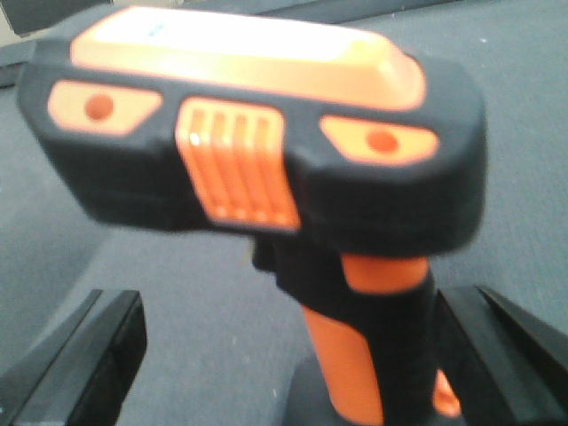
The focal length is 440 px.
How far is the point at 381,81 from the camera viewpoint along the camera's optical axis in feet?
0.316

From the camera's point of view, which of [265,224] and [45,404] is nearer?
[45,404]

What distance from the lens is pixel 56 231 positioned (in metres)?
0.403

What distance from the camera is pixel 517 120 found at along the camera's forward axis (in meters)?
0.372

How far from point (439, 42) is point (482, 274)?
38.6 cm

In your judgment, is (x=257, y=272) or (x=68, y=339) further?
(x=257, y=272)

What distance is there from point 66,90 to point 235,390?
187mm

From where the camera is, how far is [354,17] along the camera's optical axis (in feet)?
2.274

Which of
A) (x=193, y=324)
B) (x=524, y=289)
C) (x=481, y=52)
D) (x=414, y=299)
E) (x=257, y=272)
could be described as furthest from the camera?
(x=481, y=52)

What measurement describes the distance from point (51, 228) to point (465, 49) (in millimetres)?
479

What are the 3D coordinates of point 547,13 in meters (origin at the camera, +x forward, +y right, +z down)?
(0.541, 0.318, -0.227)

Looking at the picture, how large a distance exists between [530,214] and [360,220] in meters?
0.237

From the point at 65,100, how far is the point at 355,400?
0.141 meters

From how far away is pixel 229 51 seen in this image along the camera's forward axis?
101 millimetres

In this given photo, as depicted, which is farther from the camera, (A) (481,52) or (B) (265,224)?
(A) (481,52)

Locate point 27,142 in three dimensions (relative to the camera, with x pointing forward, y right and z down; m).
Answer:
(0.601, -0.348, -0.078)

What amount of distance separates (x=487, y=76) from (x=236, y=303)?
1.130ft

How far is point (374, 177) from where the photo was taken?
87mm

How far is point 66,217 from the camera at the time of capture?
1.372ft

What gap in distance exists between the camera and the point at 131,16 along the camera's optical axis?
11.0 centimetres

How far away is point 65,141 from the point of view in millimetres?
88

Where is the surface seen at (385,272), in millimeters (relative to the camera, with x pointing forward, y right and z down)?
(121, 27, 20)

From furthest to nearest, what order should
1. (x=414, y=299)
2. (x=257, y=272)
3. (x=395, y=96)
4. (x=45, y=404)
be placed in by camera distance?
(x=257, y=272) → (x=414, y=299) → (x=395, y=96) → (x=45, y=404)
